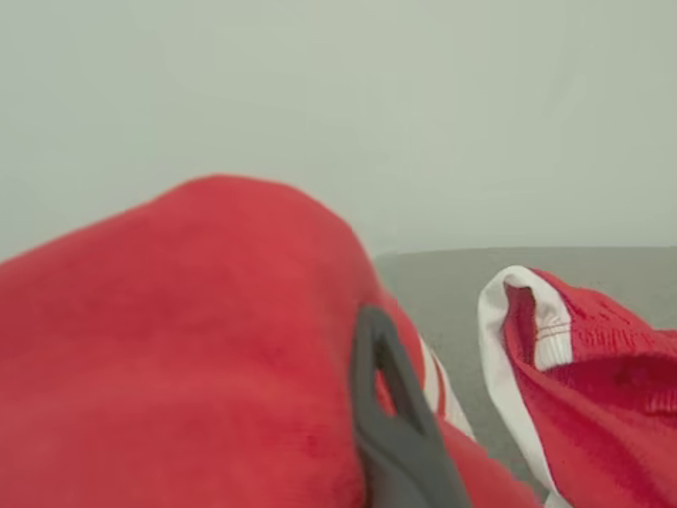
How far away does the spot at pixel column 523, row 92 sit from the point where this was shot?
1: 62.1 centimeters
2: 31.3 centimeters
1
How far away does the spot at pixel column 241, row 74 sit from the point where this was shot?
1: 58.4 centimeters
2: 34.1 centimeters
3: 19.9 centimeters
1
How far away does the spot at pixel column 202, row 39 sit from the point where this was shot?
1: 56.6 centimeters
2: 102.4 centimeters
1
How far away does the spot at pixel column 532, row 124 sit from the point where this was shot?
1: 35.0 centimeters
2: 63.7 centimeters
2
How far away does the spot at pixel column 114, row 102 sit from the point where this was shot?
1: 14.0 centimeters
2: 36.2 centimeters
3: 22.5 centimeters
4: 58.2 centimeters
4
